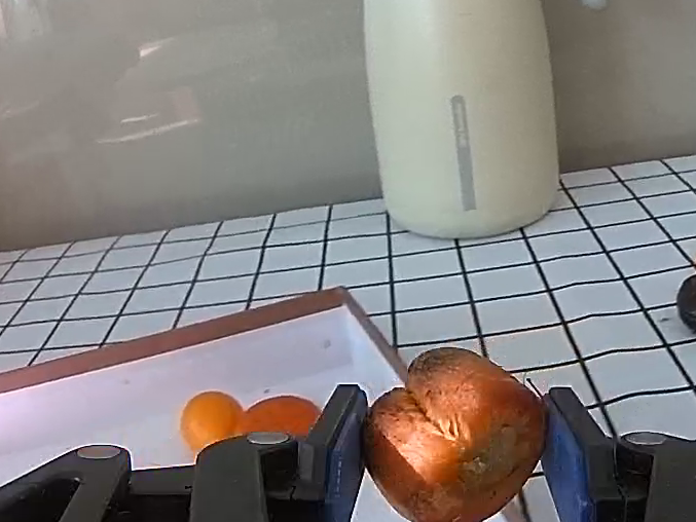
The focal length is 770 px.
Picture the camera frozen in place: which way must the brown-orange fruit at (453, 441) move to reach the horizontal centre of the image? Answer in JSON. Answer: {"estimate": "left"}
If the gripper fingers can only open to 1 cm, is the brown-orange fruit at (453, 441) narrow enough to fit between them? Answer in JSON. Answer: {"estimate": false}
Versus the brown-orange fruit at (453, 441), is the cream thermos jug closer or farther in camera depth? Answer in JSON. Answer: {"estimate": "farther"}
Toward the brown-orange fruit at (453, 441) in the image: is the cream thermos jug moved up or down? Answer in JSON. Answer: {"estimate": "down"}
